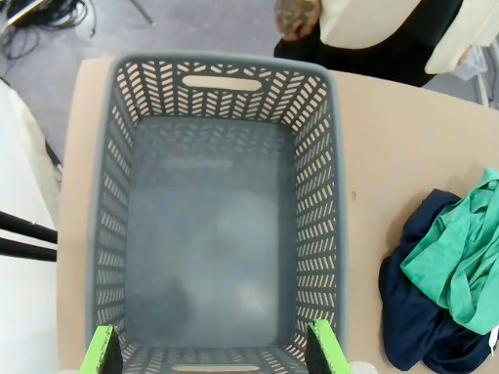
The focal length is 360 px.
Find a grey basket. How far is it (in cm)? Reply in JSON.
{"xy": [218, 254], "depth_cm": 41.4}
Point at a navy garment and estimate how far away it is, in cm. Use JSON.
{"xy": [420, 330], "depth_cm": 39.4}
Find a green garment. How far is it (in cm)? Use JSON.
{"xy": [478, 264], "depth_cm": 37.2}
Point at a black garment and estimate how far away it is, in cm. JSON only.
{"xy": [397, 59], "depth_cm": 60.4}
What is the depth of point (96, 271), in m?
0.286
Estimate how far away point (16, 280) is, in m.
0.768
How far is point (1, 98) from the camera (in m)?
1.120
